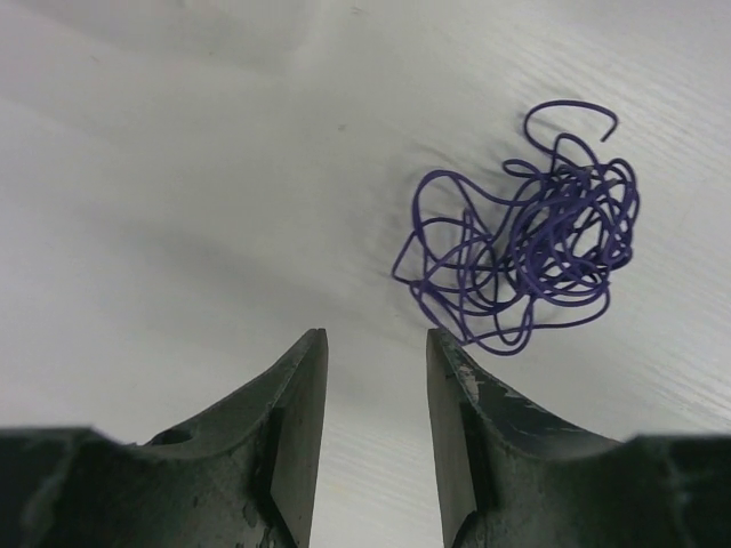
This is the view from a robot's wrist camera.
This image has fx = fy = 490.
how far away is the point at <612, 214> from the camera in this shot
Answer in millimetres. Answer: 191 mm.
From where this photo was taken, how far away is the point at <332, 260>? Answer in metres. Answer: 0.212 m.
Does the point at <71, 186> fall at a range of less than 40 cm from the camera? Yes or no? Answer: Yes.
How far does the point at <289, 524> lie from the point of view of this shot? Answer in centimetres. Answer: 8.9 cm.
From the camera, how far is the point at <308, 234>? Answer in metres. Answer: 0.210 m.
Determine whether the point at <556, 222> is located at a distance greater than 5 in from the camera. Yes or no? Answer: Yes.
